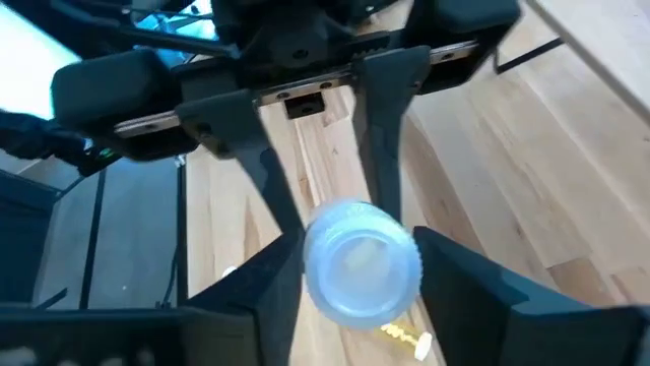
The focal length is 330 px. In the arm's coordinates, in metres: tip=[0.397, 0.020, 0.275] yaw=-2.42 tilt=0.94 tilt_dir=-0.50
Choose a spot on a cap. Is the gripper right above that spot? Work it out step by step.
Cap: at (361, 263)
Spot straight below the gripper: (364, 239)
Offset right in the image ≈ 0.001 m
Offset up in the image ≈ -0.009 m
Image right, in the arm's axes = (cos(yaw), sin(yaw)) = (cos(-2.42), sin(-2.42)) = (-0.751, -0.661)
Image up, in the arm's axes = (-sin(yaw), cos(yaw)) = (0.661, -0.751)
Move = offset right × image right + offset up × image up = 0.001 × (-0.751, -0.661) + (-0.009) × (0.661, -0.751) = (-0.007, 0.006) m
New position = tip + move = (0.397, 0.020) + (-0.007, 0.006) = (0.390, 0.026) m
Distance to move = √((-0.007)² + 0.006²) = 0.009 m
Lined up (within 0.02 m)? 0.009 < 0.02, so yes
